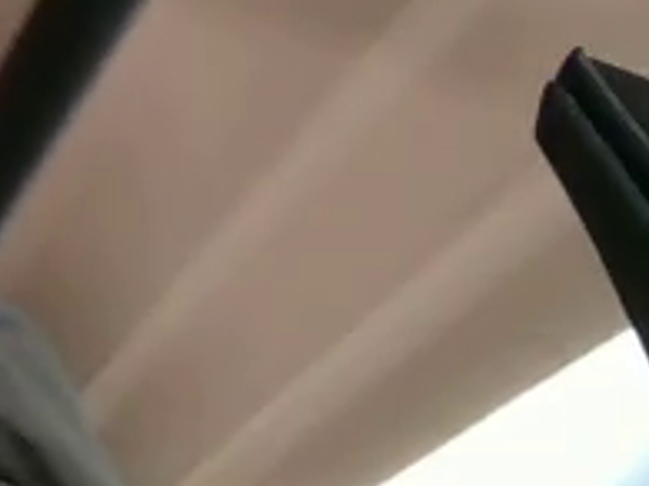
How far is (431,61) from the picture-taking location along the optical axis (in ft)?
2.490

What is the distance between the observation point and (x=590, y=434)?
42.46 inches

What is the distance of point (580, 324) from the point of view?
1.060 meters

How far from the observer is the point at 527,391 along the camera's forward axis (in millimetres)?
1147

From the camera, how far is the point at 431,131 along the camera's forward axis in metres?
0.828

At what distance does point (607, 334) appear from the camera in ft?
3.495

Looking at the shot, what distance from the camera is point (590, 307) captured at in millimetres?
1039

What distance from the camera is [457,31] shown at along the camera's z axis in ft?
2.424

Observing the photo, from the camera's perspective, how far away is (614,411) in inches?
41.54
